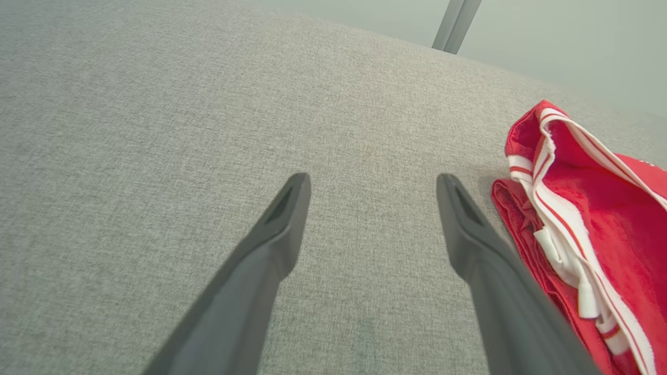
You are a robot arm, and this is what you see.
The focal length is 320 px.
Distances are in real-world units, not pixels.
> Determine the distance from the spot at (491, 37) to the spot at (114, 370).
80.4 centimetres
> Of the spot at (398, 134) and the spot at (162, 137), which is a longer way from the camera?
The spot at (398, 134)
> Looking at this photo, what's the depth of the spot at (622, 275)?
16.4 centimetres
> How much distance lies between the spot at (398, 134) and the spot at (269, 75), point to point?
11.3 centimetres
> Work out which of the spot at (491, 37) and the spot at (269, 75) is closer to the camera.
The spot at (269, 75)
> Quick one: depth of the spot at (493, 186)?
21.3 centimetres
